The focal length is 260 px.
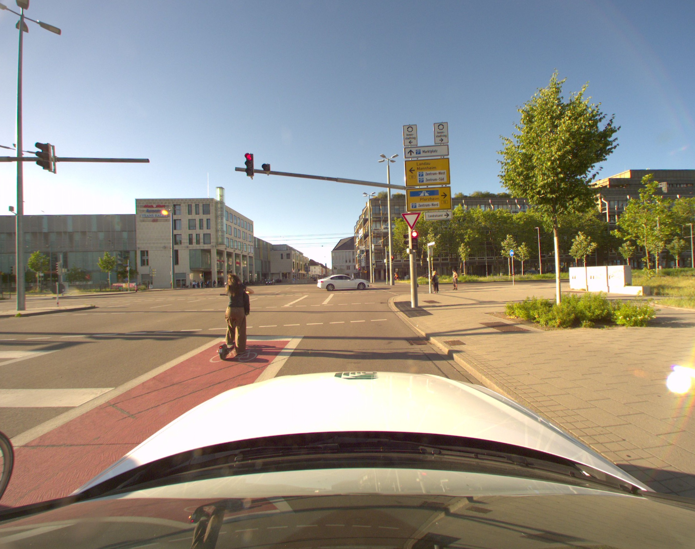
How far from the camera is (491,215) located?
5841 centimetres

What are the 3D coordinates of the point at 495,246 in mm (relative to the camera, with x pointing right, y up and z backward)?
(37740, 6823, -68337)

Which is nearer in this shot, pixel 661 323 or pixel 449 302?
pixel 661 323

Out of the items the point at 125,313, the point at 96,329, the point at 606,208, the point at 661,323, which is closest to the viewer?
the point at 661,323

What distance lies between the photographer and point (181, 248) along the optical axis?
6097cm

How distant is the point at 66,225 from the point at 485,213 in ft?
310

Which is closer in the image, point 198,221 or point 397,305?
point 397,305

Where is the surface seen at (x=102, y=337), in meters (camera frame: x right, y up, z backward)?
(-6.35, -1.62, -6.60)

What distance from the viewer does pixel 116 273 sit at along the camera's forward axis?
56226 mm

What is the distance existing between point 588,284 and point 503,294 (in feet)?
17.7

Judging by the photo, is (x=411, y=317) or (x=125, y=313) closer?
(x=411, y=317)

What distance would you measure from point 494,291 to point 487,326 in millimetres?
11668

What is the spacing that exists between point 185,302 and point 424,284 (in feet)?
71.7

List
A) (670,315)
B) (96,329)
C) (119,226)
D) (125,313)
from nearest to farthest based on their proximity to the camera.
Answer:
(670,315) < (96,329) < (125,313) < (119,226)

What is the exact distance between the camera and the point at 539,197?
7.36 m

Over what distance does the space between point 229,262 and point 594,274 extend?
72408 mm

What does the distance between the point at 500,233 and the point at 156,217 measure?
254ft

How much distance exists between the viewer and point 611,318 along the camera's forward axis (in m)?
6.31

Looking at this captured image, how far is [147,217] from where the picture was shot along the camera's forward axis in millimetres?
60397

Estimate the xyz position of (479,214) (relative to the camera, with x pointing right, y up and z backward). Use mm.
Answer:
(26887, 12299, -54922)

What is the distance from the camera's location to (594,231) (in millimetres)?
62629

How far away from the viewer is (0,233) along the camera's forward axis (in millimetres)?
58248

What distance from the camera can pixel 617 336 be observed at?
511 cm
